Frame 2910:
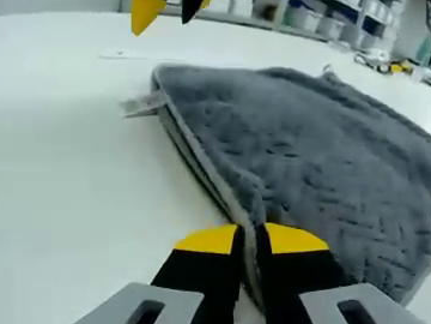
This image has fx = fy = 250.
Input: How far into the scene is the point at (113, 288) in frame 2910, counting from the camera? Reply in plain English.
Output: Somewhere near 10.3 cm.
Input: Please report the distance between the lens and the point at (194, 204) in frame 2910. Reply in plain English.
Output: Looks like 15.8 cm.
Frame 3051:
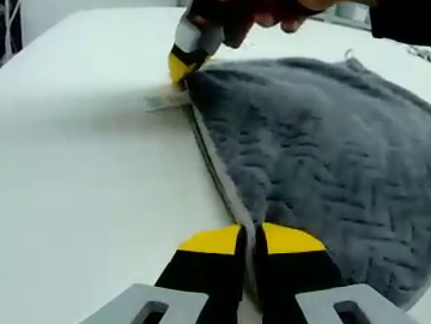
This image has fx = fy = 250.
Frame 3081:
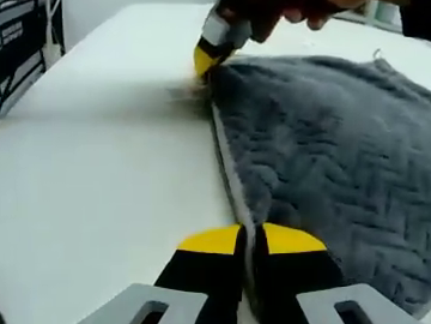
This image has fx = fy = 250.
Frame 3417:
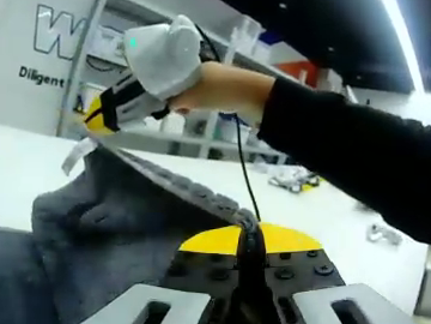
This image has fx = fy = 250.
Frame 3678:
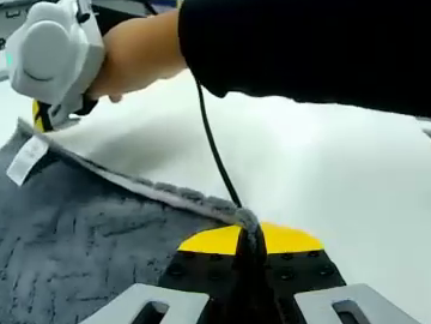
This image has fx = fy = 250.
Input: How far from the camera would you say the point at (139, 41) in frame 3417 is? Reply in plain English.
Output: Close to 22.3 cm.
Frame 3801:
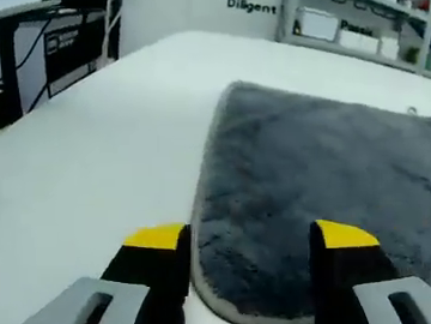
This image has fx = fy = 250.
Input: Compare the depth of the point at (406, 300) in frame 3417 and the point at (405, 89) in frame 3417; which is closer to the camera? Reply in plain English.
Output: Closer: the point at (406, 300) in frame 3417
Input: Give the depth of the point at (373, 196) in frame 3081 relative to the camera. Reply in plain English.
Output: Depth: 14.6 cm.
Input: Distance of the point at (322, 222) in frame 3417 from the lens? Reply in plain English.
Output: Roughly 78.4 cm.
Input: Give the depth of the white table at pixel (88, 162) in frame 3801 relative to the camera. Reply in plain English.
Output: Roughly 18.5 cm.
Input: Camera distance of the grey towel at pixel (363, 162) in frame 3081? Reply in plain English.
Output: 17.0 cm.
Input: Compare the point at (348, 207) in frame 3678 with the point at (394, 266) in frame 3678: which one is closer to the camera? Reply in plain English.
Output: The closer one is the point at (394, 266) in frame 3678.
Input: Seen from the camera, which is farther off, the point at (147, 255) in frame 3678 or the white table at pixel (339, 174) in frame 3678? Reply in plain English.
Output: The more distant is the white table at pixel (339, 174) in frame 3678.
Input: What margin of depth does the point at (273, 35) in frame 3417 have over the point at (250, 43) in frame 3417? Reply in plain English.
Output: Approximately 87.2 cm.
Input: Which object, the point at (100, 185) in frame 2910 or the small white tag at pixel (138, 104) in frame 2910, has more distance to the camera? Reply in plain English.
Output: The small white tag at pixel (138, 104) in frame 2910 is farther.
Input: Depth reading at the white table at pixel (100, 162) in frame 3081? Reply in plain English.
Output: The depth is 16.9 cm.
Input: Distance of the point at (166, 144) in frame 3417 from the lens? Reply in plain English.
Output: I'd estimate 335.6 cm.
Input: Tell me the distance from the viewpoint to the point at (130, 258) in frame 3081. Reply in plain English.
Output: I'd estimate 11.9 cm.
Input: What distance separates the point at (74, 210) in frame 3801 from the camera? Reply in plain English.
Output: Somewhere near 14.4 cm.
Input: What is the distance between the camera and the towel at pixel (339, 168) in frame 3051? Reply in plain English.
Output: Approximately 16.6 cm.
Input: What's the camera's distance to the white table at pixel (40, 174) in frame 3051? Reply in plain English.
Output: About 15.6 cm from the camera.
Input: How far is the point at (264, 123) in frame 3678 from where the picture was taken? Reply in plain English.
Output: Roughly 28.2 cm.
